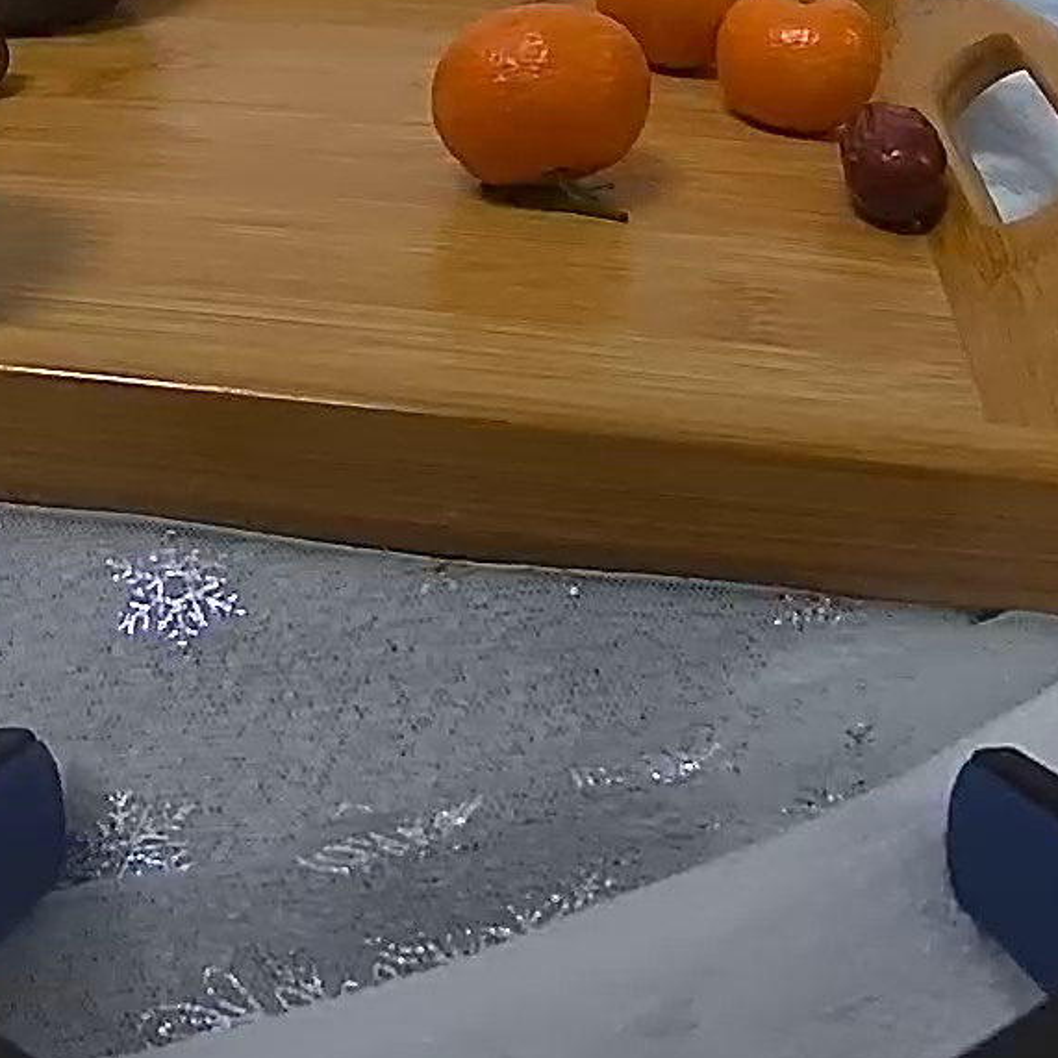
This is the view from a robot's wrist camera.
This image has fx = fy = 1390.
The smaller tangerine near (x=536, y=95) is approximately 0.040 m in width.
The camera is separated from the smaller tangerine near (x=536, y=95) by 0.240 m.
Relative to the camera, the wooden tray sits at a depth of 0.228 m.
